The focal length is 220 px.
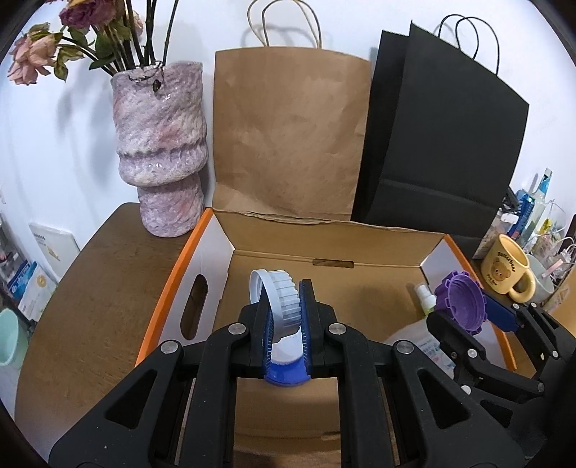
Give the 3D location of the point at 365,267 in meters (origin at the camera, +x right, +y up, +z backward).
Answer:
(0.110, -0.054, -0.291)

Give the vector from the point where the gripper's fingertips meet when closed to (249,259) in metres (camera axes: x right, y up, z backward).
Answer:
(-0.047, -0.005, -0.149)

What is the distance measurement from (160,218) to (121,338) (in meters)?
0.170

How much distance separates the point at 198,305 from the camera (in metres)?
0.185

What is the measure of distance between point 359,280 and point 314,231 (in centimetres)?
8.9

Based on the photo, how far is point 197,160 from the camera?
0.252m

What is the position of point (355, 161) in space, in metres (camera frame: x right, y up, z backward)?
(0.088, 0.085, -0.265)

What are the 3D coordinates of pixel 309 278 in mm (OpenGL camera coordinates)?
(29, -61, -268)

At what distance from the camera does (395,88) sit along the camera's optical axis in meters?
0.184

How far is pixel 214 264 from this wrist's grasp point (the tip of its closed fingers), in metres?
0.122

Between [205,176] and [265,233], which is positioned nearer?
[265,233]

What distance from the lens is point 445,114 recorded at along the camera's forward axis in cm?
18.3

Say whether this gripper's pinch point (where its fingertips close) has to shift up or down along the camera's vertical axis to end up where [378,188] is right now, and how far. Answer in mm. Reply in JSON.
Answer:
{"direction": "up", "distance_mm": 81}

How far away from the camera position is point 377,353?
64 mm

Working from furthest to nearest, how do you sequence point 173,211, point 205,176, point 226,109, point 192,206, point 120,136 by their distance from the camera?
point 205,176
point 192,206
point 173,211
point 226,109
point 120,136

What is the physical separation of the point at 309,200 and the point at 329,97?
0.444 feet

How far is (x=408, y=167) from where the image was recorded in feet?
0.735

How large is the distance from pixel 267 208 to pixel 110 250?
25.1 centimetres

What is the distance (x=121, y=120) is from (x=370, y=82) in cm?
29.9

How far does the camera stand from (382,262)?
291 mm

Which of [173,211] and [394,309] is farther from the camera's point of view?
[173,211]

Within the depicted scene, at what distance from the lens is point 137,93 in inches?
6.29

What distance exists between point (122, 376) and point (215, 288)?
142 mm

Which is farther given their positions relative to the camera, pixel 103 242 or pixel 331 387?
pixel 103 242

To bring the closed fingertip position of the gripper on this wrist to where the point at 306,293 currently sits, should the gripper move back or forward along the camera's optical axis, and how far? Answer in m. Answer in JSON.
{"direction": "back", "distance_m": 0.031}

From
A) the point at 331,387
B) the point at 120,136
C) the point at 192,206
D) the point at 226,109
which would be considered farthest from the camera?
the point at 192,206

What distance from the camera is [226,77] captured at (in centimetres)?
22.9
